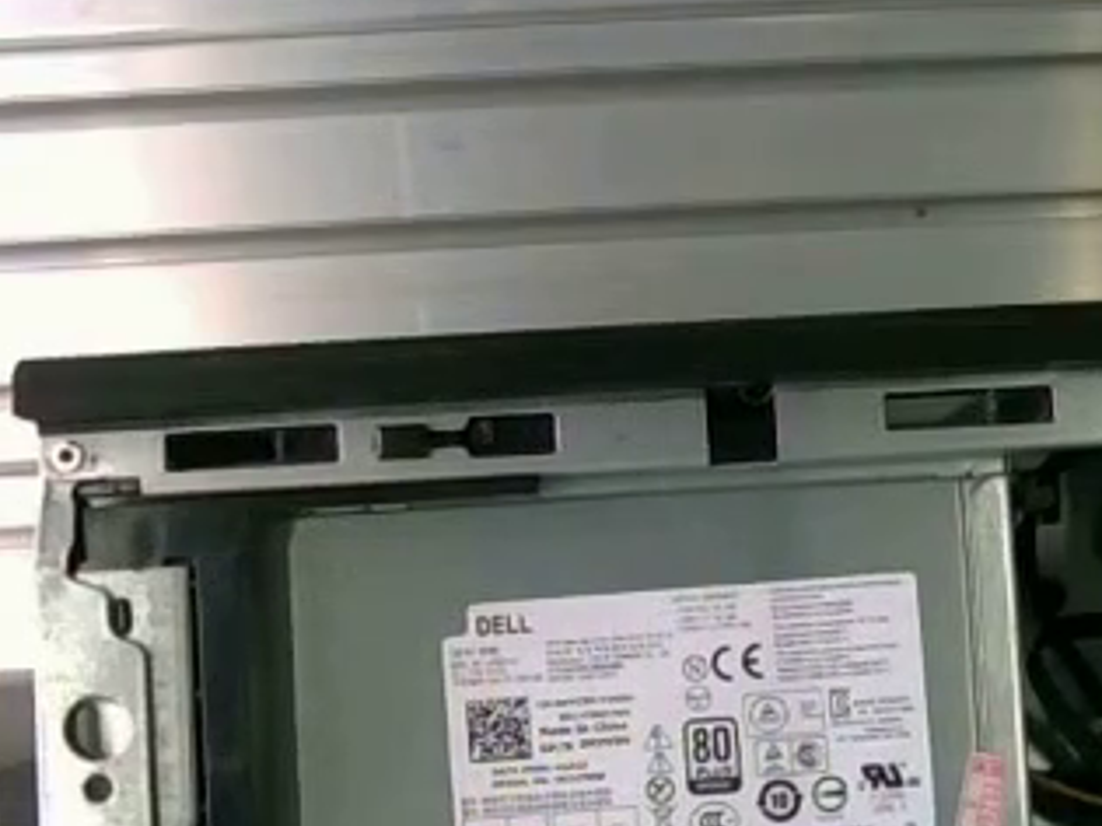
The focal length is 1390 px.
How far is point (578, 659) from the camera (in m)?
0.222
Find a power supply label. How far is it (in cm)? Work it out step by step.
Pixel: (711, 715)
Edges: (447, 739), (925, 704)
Apparent size = sqrt((925 - 447)^2 + (739 - 704)^2) = 479 px
Real size ≈ 7.7 cm
Distance = focal length * real size / apparent size = 1390 * 7.7 / 479 = 22.3 cm
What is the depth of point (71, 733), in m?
0.207
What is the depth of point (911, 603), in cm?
22.3
